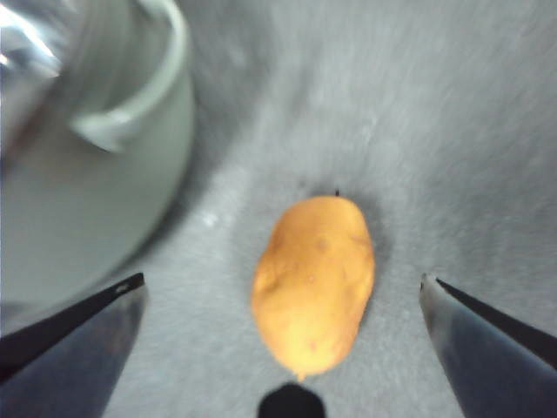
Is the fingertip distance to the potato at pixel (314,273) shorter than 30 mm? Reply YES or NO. NO
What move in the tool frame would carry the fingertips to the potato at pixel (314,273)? right: 15 mm / down: 28 mm / forward: 54 mm
